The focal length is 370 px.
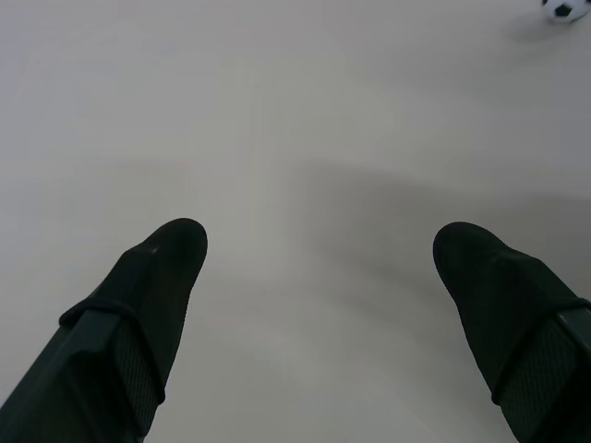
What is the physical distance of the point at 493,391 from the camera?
2.83 inches

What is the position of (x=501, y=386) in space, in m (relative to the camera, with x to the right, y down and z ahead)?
(0.041, 0.032, 0.071)

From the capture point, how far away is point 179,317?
8.3 centimetres

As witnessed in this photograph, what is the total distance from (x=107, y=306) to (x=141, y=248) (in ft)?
0.057

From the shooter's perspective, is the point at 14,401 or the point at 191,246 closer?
the point at 14,401

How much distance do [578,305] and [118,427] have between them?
3.24 inches

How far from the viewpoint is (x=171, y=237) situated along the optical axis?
3.39 inches

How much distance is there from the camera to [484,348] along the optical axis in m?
0.077

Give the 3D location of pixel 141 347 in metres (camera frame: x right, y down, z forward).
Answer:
(-0.028, 0.023, 0.066)

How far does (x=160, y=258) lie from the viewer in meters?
0.076

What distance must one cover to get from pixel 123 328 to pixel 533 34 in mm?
214

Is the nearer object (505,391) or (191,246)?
(505,391)

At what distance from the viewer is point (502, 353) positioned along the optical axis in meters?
0.070

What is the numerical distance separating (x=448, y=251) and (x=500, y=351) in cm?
3.0

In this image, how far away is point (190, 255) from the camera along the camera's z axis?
0.093 meters

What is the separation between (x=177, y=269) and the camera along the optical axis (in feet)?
0.274

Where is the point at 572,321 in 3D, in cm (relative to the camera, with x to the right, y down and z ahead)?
(4.6, 1.6, 6.0)

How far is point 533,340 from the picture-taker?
0.212 ft

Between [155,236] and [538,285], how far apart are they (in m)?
0.080
